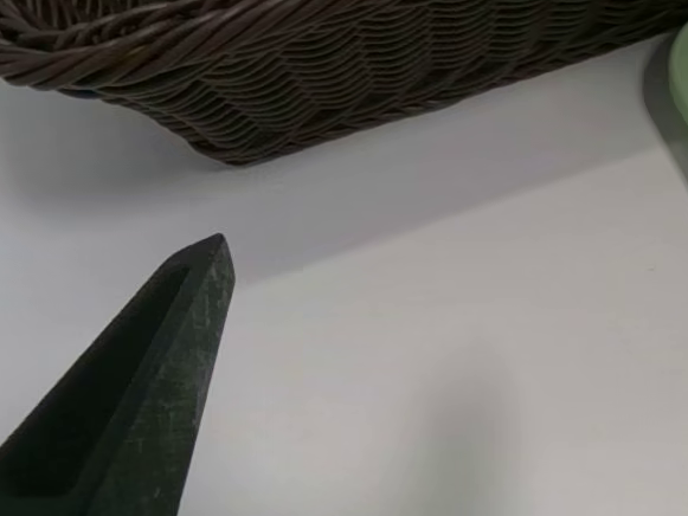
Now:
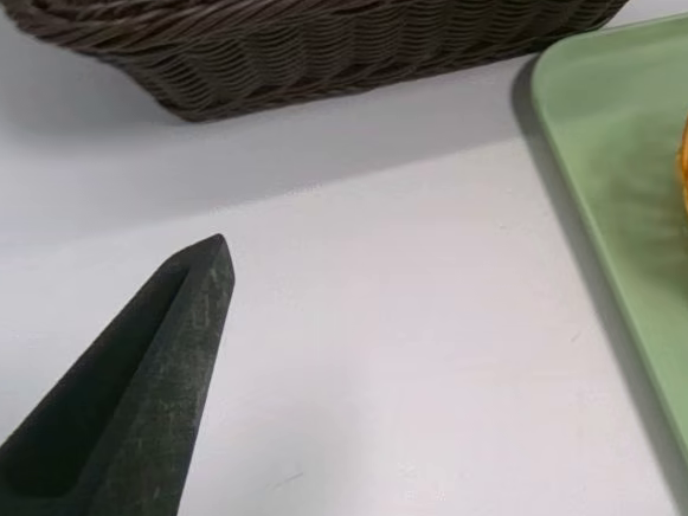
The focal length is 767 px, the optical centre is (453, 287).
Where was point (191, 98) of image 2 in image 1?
[230, 137]
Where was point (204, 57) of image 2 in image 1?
[236, 82]
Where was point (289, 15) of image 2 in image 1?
[342, 11]
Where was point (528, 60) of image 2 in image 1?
[660, 42]
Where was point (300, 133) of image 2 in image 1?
[371, 166]
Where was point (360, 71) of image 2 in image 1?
[442, 79]
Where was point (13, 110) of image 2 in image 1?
[28, 171]
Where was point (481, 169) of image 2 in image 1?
[611, 192]
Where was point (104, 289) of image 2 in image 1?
hidden
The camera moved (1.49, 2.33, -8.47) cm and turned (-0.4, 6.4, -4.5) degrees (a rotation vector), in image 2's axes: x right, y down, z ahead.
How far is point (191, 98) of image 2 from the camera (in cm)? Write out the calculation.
In image 1: (230, 137)
Lens distortion: small
With the camera's turn undone = (230, 137) rotated by (0.4, -6.4, 4.5) degrees = (147, 104)
Shift in x = 147 - 191 = -44 px
Pixels from centre = 147 - 453 = -306 px
Depth = (focal length × move right - pixels from centre × move ahead) / shift = (767 × 1.49 - (-306) × (-8.47)) / (-44) = (1142.83 - 2591.82) / (-44) = -1448.99 / (-44) = 32.9 cm
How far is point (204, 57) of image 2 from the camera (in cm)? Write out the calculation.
In image 1: (236, 82)
Lens distortion: small
With the camera's turn undone = (236, 82) rotated by (0.4, -6.4, 4.5) degrees = (158, 48)
Shift in x = 158 - 204 = -46 px
Pixels from centre = 158 - 453 = -295 px
Depth = (focal length × move right - pixels from centre × move ahead) / shift = (767 × 1.49 - (-295) × (-8.47)) / (-46) = (1142.83 - 2498.65) / (-46) = -1355.82 / (-46) = 29.5 cm
